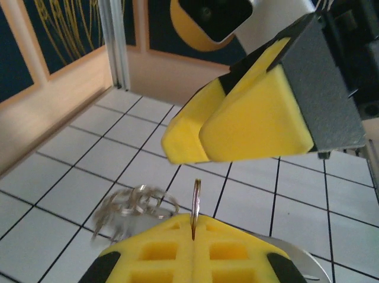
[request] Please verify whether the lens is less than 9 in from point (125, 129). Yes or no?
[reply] no
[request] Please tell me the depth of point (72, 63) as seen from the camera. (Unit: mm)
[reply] approx. 572 mm
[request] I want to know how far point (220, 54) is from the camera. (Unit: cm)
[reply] approx. 61.4 cm
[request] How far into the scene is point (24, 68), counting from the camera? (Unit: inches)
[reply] approx. 18.1 in
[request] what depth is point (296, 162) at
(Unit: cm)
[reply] approx. 53.2 cm
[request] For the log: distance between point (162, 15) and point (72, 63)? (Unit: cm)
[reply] approx. 25.8 cm
